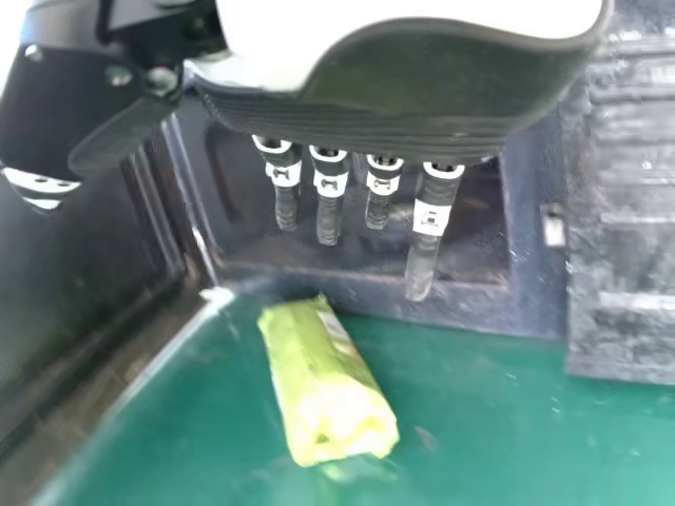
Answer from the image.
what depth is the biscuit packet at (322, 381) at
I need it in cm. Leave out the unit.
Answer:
18.5
